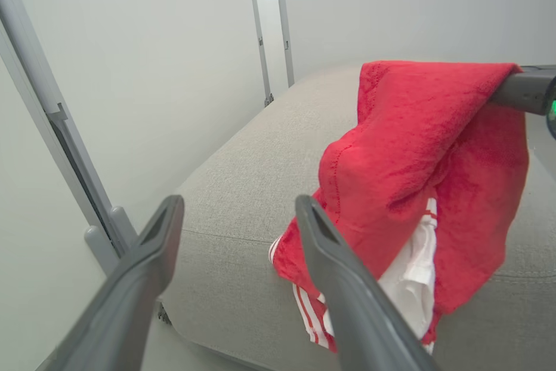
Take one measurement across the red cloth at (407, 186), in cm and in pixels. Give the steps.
Actual size ≈ 13.9 cm
Endpoints: (320, 162), (514, 216)
Size in the image = √((514 - 320)² + (216 - 162)²) = 201 px
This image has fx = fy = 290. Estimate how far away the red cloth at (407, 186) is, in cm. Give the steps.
Depth = focal length × actual size / size in the image = 290 × 13.9 / 201 = 20.1 cm
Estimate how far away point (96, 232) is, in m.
0.66
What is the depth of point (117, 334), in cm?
6.1
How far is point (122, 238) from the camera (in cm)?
72.6
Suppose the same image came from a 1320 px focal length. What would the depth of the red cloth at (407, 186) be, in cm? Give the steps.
Depth = focal length × actual size / size in the image = 1320 × 13.9 / 201 = 91.3 cm
